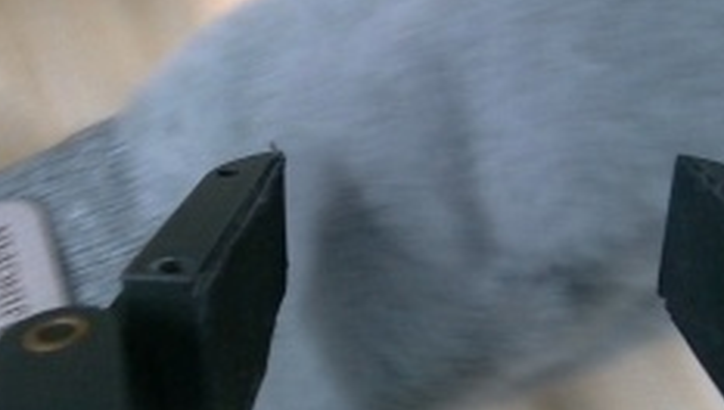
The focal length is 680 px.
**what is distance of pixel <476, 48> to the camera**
around 14.5 centimeters

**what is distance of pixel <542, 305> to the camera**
around 14.0 centimeters

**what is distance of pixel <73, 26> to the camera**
around 20.7 centimeters

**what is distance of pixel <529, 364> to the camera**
around 14.9 centimeters

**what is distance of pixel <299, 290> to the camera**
around 14.0 centimeters

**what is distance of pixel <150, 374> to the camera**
around 7.1 centimeters

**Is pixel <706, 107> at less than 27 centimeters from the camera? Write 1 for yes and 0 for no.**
1

